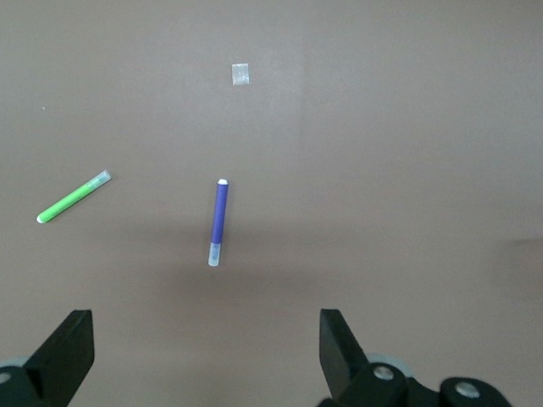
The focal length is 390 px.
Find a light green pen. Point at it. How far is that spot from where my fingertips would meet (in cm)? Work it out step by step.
Where the fingertips would meet: at (207, 318), depth ≈ 16.4 cm
Light green pen: at (83, 191), depth ≈ 58.4 cm
Forward = object depth − fingertip depth = 58.4 − 16.4 = 42.0 cm
Right of the fingertips ≈ -21.4 cm
Down from the fingertips ≈ -3.5 cm
Distance = √(forward² + right² + down²) = √(42.0² + (-21.4)² + (-3.5)²) = 47.3 cm
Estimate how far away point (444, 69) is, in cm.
55.3
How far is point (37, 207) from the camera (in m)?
0.598
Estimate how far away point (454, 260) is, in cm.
57.4
